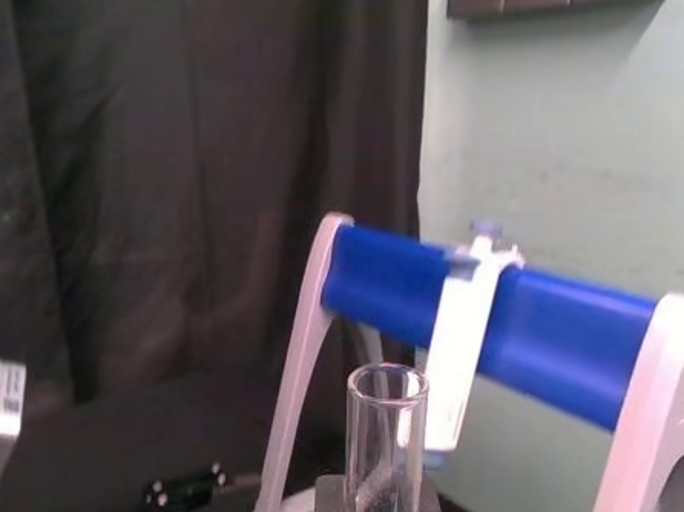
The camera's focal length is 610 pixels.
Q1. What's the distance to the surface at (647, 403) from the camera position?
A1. 281 millimetres

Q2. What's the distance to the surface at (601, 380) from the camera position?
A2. 307 millimetres

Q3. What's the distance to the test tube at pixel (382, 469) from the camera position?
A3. 128 millimetres

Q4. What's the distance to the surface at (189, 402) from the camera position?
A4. 748 millimetres

